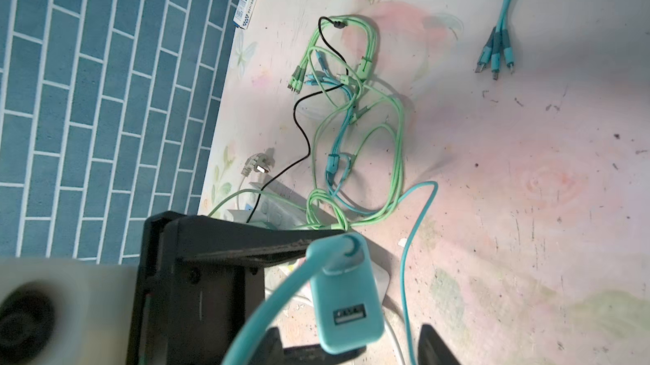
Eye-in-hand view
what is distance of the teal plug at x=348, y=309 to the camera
107 millimeters.

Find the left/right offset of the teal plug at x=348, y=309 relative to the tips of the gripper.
Right by 2 millimeters.

